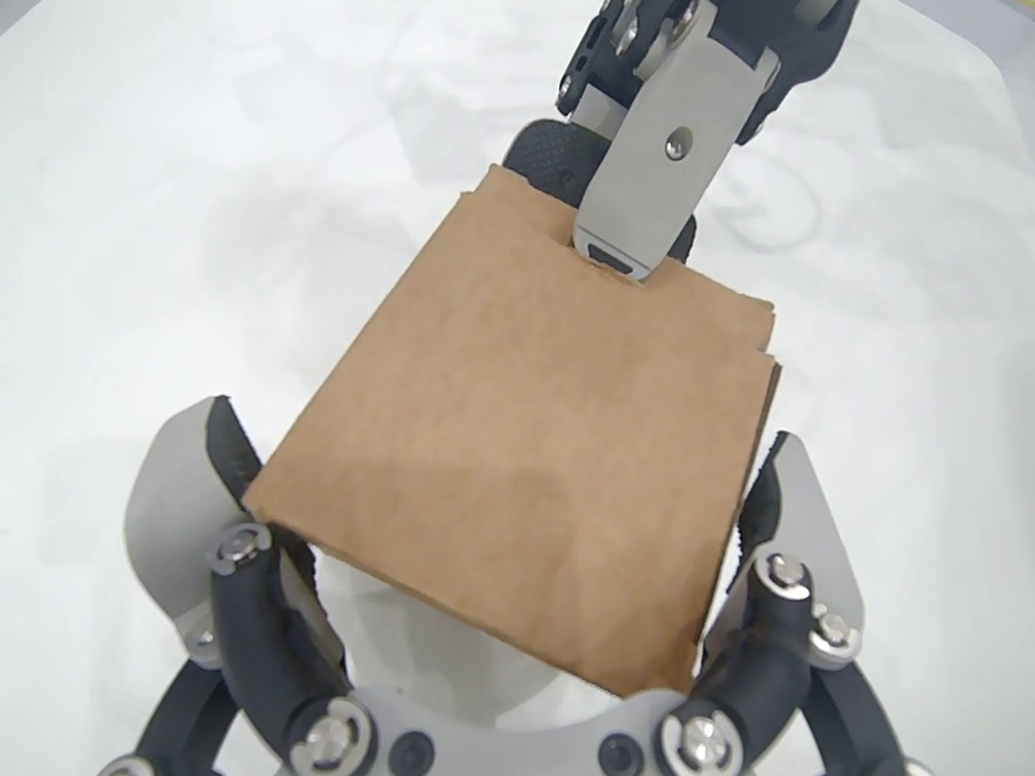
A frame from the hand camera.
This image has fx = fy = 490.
**How wide is the carton near column 530, row 437, so I know how far to open the claw?
Options: 17.7 centimeters | 8.1 centimeters | 3.7 centimeters**
8.1 centimeters

